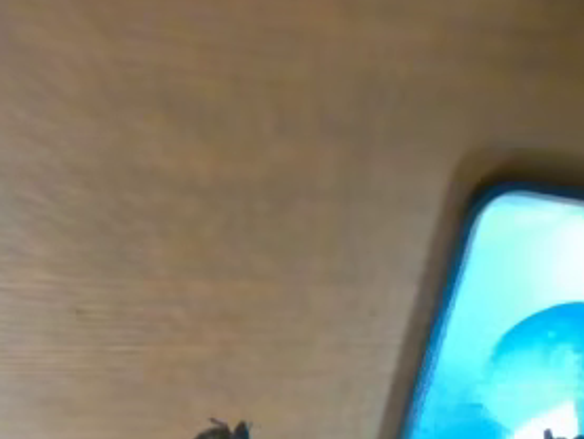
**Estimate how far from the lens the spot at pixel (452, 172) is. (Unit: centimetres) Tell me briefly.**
The spot at pixel (452, 172) sits 14.8 centimetres from the camera.

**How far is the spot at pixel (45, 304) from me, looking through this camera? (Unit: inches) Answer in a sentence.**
The spot at pixel (45, 304) has a depth from the camera of 6.3 inches.

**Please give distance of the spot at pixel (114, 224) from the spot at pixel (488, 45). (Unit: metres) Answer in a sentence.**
The straight-line distance between the spot at pixel (114, 224) and the spot at pixel (488, 45) is 0.086 metres.

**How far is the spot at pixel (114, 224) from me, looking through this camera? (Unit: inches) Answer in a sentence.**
In this image, the depth of the spot at pixel (114, 224) is roughly 6.0 inches.

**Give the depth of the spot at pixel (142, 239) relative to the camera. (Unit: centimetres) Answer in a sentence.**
In this image, the depth of the spot at pixel (142, 239) is roughly 15.4 centimetres.

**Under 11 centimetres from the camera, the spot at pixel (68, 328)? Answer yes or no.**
No.

